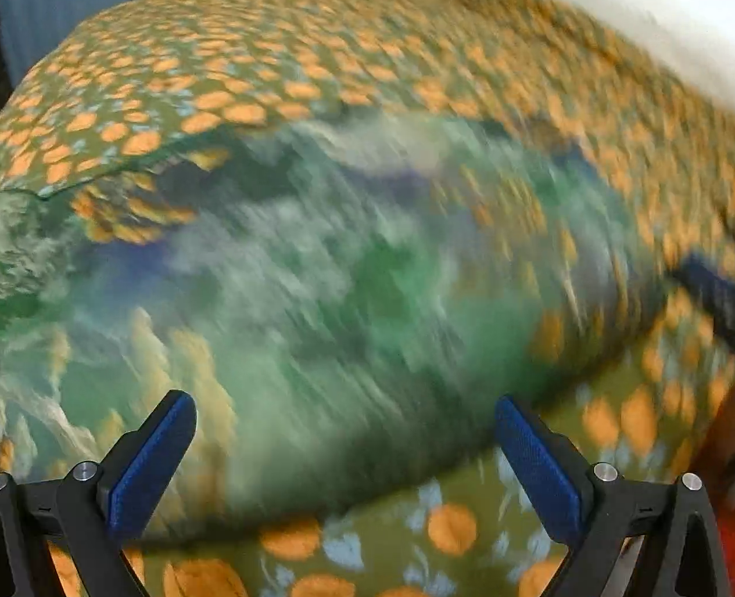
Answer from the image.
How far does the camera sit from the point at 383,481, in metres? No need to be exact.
Estimated at 0.14 metres.
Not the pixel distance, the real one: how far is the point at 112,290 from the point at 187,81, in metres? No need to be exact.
Roughly 0.41 metres in a straight line.
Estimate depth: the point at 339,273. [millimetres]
Roughly 160 millimetres from the viewpoint.
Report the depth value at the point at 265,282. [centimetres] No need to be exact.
Its depth is about 15 centimetres.
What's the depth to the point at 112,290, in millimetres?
I'd say 142 millimetres.
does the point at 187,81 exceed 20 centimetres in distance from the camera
Yes
